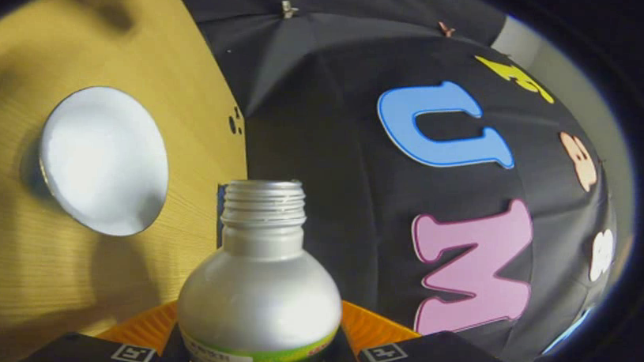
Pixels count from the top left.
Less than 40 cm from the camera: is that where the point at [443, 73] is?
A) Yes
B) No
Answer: B
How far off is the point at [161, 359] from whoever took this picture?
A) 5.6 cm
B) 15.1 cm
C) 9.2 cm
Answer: A
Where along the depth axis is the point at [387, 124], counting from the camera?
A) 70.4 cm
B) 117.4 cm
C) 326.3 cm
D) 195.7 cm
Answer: A
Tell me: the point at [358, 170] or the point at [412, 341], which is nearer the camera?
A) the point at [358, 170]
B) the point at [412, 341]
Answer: B
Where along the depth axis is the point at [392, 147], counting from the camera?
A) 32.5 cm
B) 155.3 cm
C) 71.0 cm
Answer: C
